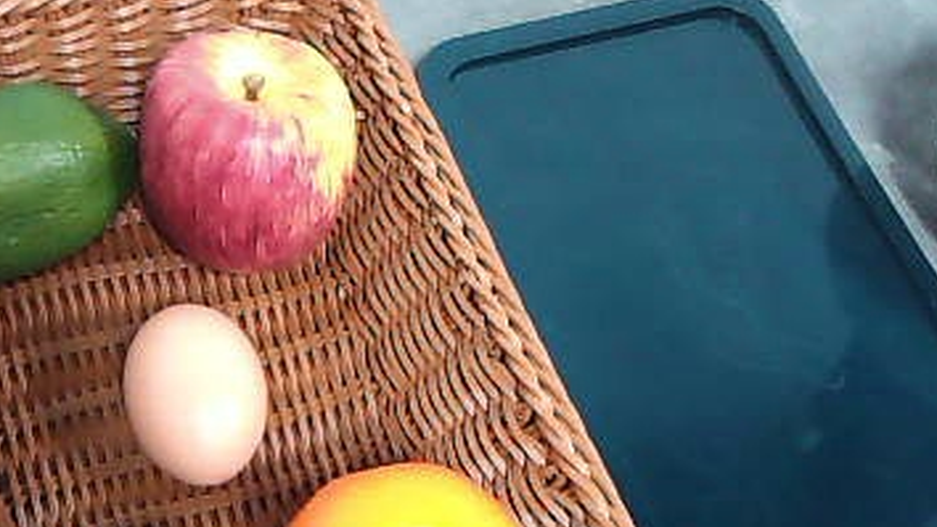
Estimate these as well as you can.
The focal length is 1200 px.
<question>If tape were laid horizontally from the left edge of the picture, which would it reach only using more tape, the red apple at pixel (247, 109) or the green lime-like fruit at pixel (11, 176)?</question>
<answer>The red apple.</answer>
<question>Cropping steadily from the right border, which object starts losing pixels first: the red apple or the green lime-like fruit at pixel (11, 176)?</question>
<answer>The red apple.</answer>
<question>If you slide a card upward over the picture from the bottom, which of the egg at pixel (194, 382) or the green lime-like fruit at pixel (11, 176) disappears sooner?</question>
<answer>The egg.</answer>
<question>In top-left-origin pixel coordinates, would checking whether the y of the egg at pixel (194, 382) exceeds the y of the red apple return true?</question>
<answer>Yes.</answer>
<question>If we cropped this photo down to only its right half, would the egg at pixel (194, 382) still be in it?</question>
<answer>No.</answer>
